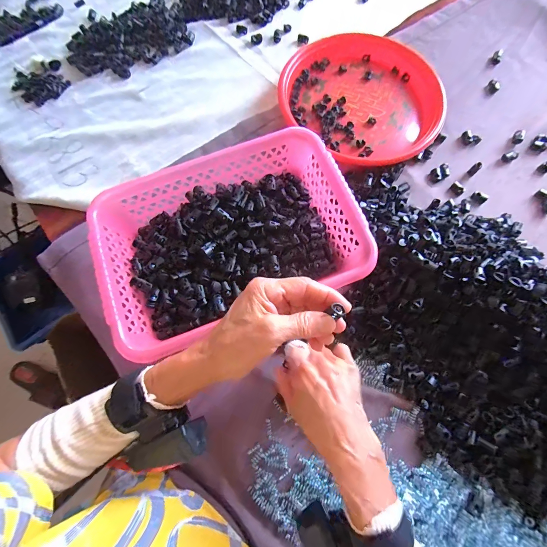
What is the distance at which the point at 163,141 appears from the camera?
1.541ft

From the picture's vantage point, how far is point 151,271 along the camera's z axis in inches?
14.23

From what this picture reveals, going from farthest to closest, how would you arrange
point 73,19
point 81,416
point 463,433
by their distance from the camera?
1. point 73,19
2. point 463,433
3. point 81,416

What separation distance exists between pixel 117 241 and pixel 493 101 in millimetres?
625

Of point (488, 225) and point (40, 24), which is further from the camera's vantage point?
point (40, 24)

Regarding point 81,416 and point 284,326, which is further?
point 81,416

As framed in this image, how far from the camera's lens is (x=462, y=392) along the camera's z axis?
0.33m

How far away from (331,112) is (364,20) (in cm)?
24.5

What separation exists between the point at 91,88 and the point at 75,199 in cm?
21.3

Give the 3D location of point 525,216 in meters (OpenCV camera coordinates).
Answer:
(0.366, -0.083, 0.415)

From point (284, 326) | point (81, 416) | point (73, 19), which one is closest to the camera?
point (284, 326)

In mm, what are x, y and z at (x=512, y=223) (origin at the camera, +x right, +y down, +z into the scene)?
(341, -71, 407)

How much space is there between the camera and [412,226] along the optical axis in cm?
39.1

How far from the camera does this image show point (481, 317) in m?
0.33

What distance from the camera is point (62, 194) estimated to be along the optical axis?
0.44 metres

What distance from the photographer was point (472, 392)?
0.33m

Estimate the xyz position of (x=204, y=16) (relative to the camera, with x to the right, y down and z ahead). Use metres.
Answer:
(-0.129, -0.478, 0.531)

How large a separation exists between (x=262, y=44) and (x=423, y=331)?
1.823ft

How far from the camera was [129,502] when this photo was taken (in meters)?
0.26

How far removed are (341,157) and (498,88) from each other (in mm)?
304

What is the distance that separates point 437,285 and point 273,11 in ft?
1.89

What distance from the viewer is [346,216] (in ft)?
1.16

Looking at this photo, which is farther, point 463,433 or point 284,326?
point 463,433
